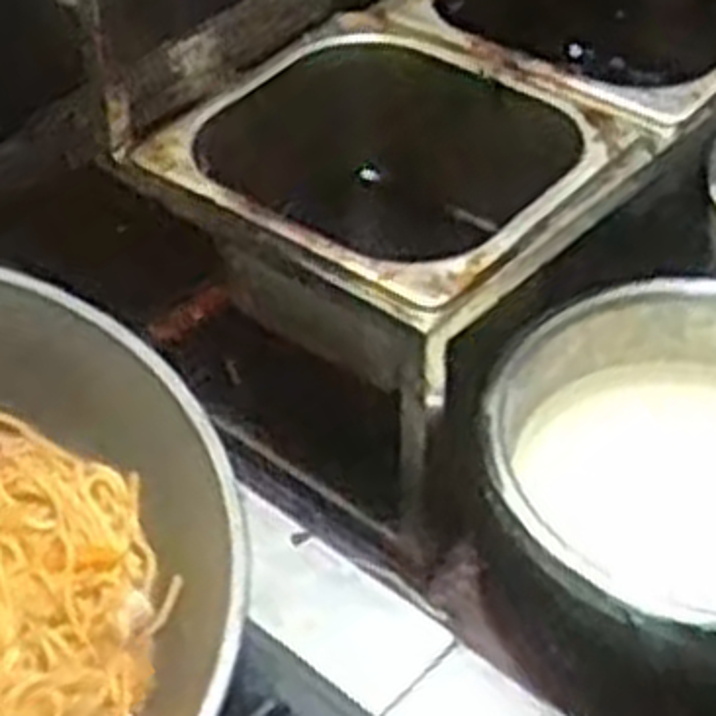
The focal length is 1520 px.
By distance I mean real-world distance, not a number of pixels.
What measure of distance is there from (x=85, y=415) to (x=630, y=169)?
26.4 cm

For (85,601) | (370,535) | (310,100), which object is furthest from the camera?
(310,100)

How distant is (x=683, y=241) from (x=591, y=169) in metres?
0.240

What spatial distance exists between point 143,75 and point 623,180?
40.1 centimetres

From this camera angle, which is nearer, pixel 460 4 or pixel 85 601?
pixel 85 601

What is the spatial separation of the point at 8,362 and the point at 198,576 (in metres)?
0.138

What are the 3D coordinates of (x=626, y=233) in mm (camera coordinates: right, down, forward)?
(160, -74, 917)

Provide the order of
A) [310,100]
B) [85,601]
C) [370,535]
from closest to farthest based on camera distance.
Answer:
1. [85,601]
2. [370,535]
3. [310,100]

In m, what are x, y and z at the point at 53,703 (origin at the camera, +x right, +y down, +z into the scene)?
(-0.108, 0.122, 0.537)

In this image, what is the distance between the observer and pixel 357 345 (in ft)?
2.076

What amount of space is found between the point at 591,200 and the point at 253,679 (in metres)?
0.253

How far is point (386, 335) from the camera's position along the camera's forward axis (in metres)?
0.613

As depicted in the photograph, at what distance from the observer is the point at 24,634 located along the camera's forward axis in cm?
56.0

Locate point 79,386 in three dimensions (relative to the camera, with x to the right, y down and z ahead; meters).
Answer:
(-0.115, 0.012, 0.621)

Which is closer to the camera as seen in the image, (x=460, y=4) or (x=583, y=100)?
(x=583, y=100)

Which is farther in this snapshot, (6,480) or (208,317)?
(208,317)

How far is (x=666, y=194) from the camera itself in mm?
886

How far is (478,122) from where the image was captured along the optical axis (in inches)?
29.04

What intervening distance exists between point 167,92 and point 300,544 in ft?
1.414

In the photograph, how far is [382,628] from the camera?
2.054 feet

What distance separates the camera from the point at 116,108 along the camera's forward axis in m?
0.666

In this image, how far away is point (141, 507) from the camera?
0.602 m

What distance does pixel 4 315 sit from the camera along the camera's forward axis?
0.635 m
